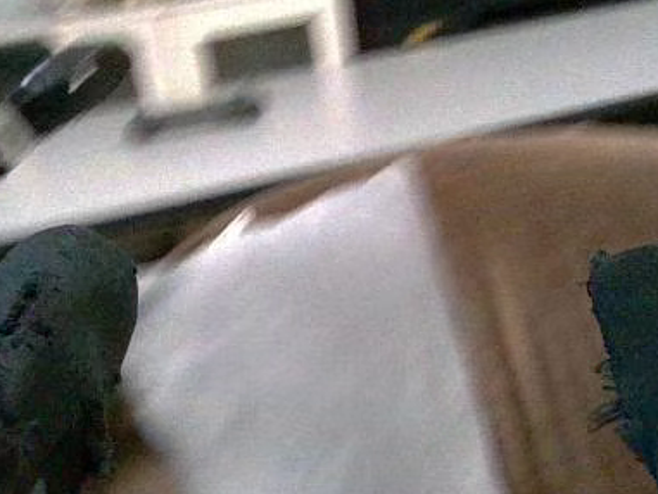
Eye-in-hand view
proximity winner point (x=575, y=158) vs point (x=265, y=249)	point (x=265, y=249)
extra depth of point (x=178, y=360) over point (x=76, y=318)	37.3 cm
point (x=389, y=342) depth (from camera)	50.1 cm
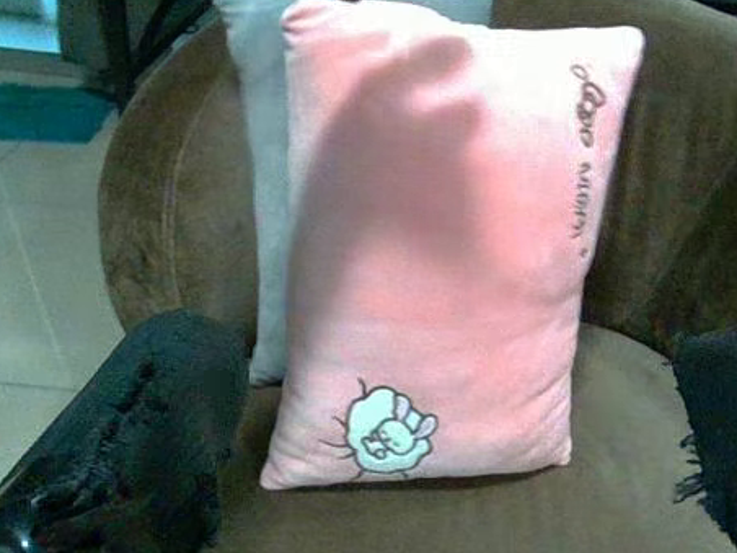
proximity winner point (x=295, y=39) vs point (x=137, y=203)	point (x=295, y=39)
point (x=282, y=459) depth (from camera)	55.1 cm
